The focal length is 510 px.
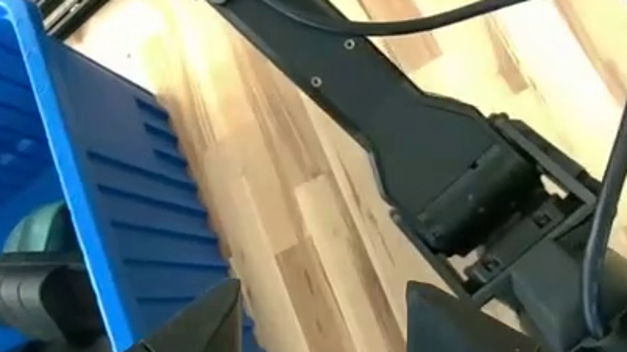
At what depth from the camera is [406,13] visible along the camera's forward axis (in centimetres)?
47.7

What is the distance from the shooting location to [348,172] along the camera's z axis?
18.73 inches

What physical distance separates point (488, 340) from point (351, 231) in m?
0.39

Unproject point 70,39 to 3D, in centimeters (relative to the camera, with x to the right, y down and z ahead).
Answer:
(-32.9, -18.4, 68.1)

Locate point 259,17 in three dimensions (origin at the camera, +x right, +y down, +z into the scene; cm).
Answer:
(-3.0, -8.7, 28.8)

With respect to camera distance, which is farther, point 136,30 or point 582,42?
point 136,30

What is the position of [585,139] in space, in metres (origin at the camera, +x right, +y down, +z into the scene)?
(0.206, -0.027, 0.396)

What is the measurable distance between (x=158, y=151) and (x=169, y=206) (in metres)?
0.07

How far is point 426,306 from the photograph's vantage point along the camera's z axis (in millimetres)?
92

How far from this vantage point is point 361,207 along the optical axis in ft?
1.52

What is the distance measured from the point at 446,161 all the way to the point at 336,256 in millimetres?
227

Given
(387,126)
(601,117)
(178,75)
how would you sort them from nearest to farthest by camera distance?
(387,126) < (601,117) < (178,75)

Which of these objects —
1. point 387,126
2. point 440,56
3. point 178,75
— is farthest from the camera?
point 178,75

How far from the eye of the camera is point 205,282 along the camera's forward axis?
44.9cm

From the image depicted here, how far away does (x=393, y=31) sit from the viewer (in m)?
0.26

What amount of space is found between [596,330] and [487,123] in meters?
0.11

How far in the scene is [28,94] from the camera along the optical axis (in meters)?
0.50

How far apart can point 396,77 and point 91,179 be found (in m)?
0.22

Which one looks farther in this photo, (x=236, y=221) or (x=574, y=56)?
(x=236, y=221)

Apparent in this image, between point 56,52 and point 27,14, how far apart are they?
0.04 m

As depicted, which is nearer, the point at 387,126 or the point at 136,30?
the point at 387,126

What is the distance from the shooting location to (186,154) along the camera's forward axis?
56.0 cm

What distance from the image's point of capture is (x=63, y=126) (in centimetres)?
35.4
